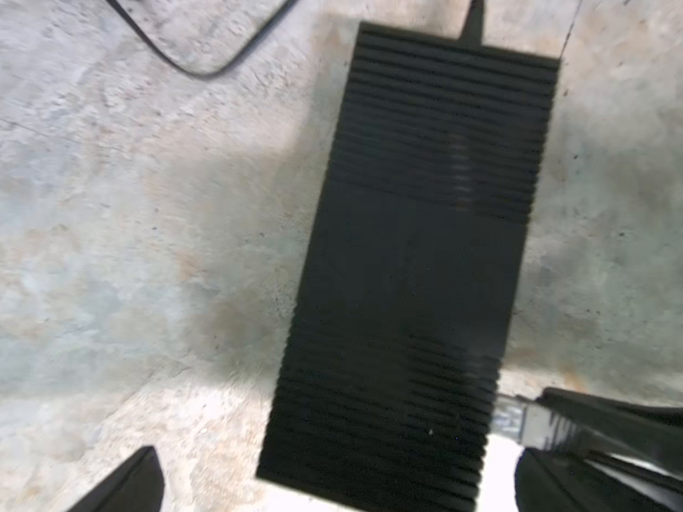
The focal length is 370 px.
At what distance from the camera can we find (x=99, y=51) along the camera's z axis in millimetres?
139

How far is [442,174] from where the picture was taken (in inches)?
4.72

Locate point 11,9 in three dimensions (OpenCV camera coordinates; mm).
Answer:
(-122, -85, 135)

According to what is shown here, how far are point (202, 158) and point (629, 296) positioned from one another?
0.19 meters

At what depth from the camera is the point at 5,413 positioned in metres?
0.15

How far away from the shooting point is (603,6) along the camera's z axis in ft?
0.52

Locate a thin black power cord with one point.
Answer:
[274, 26]

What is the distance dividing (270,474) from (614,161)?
0.592 ft

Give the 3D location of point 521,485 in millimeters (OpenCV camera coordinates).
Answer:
(45, 54, 94)

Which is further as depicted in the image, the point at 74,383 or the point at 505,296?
the point at 74,383

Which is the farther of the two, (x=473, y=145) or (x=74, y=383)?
(x=74, y=383)

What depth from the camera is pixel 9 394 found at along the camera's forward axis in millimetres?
145

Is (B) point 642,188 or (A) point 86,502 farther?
(B) point 642,188

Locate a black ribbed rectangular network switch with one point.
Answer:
(418, 255)

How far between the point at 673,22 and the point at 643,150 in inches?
2.07

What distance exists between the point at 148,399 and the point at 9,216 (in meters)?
0.09

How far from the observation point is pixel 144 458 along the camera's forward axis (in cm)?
8.7

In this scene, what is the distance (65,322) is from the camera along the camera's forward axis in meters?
0.14

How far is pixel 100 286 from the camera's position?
0.15 metres
